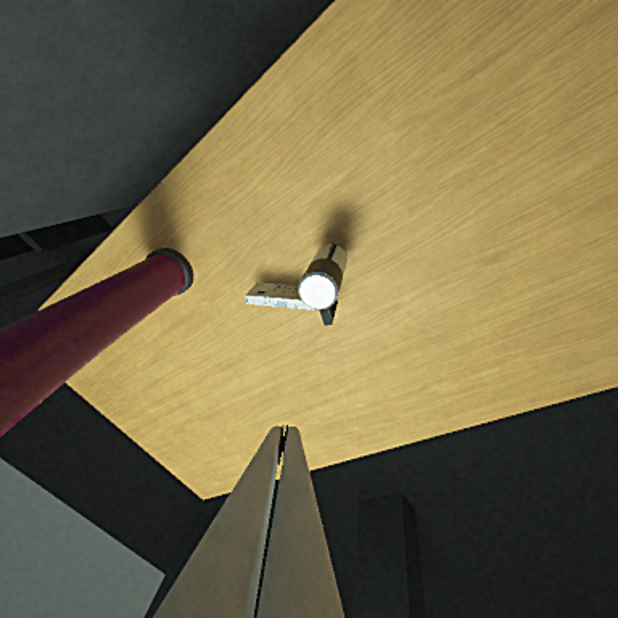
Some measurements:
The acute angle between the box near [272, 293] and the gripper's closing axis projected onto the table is 0°.
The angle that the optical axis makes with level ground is 59°.
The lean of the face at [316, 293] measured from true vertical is 90°.
